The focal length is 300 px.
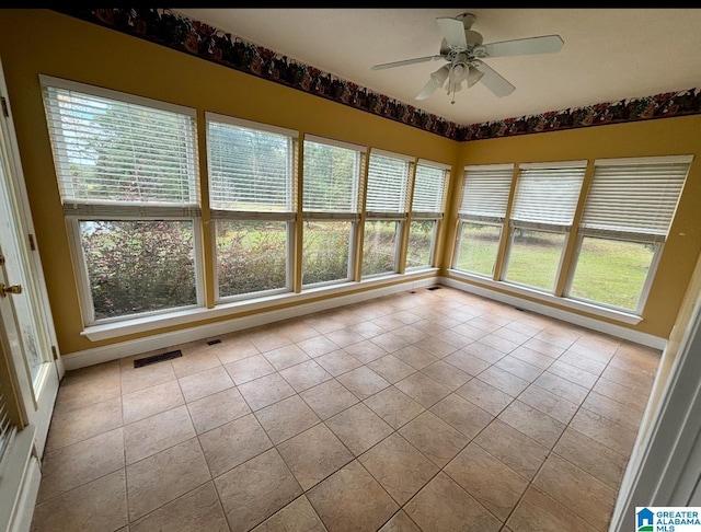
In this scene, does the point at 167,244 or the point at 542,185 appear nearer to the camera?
the point at 167,244

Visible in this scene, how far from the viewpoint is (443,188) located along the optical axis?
487 cm

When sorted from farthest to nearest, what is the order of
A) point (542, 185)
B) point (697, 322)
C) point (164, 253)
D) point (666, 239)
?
point (542, 185)
point (666, 239)
point (164, 253)
point (697, 322)

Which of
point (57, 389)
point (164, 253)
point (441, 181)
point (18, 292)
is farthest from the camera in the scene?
point (441, 181)

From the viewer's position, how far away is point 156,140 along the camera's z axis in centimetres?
237

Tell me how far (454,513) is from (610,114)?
4171 millimetres

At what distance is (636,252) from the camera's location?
3.34 meters

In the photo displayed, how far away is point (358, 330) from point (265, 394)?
1329 mm

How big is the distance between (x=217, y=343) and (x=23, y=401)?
1372mm

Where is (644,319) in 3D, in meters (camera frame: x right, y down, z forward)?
(3.25, 0.59, 3.31)

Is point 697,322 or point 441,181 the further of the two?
point 441,181

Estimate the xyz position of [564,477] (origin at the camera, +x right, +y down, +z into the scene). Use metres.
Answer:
(1.22, 1.20, 1.70)

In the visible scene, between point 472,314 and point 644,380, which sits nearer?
point 644,380

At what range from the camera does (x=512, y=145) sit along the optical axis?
13.6ft

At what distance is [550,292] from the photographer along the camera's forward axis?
13.1ft

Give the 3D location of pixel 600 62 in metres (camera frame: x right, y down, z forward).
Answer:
(2.06, -1.67, 2.47)

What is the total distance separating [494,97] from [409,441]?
353 cm

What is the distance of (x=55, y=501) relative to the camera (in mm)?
1431

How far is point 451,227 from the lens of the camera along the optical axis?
505 centimetres

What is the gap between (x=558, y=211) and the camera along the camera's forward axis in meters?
3.83

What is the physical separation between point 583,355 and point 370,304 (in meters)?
2.36

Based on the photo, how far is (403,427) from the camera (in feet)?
6.46

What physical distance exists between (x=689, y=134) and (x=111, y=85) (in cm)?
507
